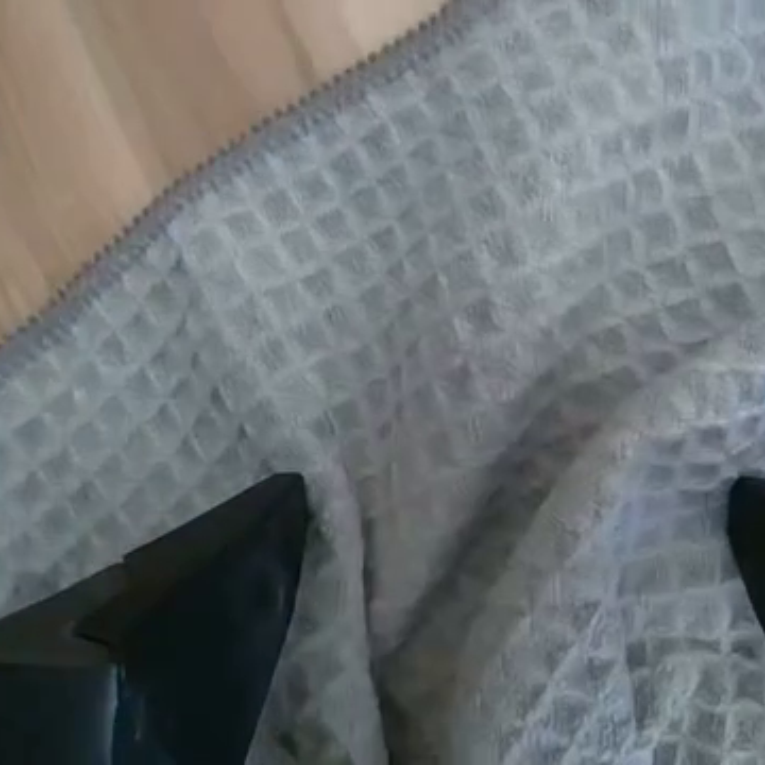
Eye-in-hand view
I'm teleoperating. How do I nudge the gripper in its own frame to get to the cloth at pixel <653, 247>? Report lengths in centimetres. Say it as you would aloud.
right by two centimetres; up by four centimetres; forward by two centimetres
